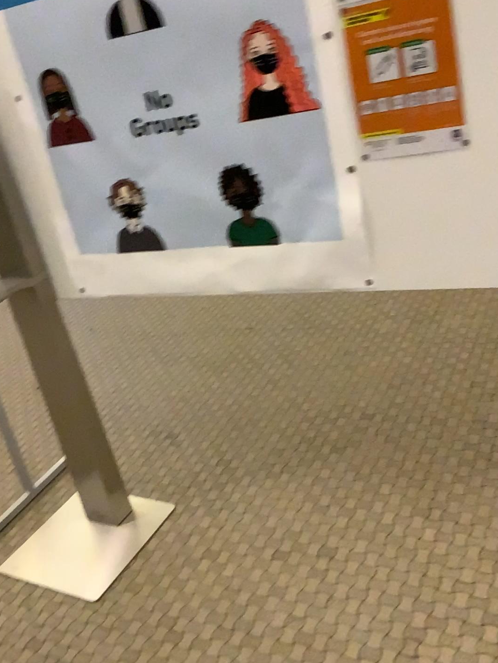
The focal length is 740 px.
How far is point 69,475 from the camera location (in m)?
2.39

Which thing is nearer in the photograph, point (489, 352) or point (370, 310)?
point (489, 352)

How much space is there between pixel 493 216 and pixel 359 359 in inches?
60.5

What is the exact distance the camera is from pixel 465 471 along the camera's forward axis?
2198 millimetres

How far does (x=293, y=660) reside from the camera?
1.75m

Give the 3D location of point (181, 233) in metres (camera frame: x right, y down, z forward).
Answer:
(-0.16, -0.23, 1.75)

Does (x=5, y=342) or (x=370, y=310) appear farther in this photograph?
(x=5, y=342)

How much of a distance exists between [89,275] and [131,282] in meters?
0.13

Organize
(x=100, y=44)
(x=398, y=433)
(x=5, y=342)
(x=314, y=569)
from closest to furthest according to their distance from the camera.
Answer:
(x=100, y=44), (x=314, y=569), (x=398, y=433), (x=5, y=342)

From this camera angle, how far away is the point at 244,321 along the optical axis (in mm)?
3533

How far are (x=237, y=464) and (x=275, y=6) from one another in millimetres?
1513

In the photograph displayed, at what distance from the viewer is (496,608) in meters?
1.75

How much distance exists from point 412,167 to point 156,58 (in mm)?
594

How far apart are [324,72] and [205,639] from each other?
4.41 ft

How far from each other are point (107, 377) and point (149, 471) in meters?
0.84

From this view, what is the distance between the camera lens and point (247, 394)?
2887 mm

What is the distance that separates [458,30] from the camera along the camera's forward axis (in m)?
1.30

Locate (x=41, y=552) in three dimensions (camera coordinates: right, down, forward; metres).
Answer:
(-0.63, 0.67, 2.29)

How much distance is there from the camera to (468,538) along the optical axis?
6.44ft

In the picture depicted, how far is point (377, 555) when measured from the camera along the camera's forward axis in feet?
6.49

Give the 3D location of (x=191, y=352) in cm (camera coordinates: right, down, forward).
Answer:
(-26, 9, 334)

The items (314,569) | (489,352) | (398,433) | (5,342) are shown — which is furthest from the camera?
(5,342)
